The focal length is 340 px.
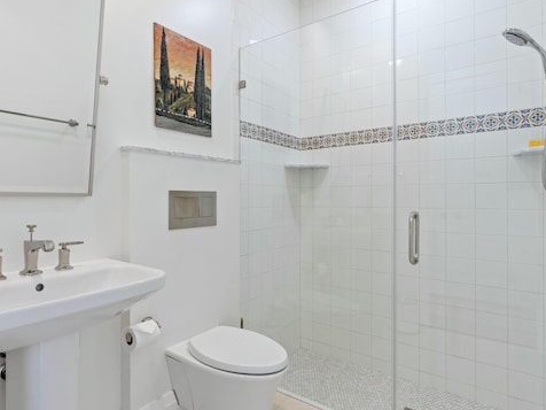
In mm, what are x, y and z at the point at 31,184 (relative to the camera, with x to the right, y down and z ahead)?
(-875, -75, 1165)

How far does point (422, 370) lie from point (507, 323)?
0.47 metres

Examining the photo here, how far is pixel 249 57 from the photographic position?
2201 millimetres

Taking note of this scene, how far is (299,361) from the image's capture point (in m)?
2.22

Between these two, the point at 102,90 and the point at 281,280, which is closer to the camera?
the point at 102,90

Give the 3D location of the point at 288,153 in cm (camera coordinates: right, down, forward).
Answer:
(9, -35, 236)

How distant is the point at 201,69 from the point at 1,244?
4.25ft

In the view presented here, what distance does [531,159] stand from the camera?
1736 mm

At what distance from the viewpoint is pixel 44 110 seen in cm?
120

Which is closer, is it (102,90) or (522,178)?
(102,90)

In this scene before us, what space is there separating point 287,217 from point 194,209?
2.48ft

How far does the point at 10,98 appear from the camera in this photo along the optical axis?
1101mm

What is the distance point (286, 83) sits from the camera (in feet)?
7.68

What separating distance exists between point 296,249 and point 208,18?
4.89ft

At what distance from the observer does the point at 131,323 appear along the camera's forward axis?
55.7 inches

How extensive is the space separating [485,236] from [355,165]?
0.75m

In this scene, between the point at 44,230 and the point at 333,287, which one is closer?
the point at 44,230

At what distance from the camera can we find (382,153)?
1988mm

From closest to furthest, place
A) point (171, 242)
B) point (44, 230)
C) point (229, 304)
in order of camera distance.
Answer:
point (44, 230), point (171, 242), point (229, 304)

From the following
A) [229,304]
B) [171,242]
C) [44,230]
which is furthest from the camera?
[229,304]

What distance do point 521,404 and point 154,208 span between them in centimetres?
201

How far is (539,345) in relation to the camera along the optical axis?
1.71 meters

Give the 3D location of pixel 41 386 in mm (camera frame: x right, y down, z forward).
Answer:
(-696, 545, 956)
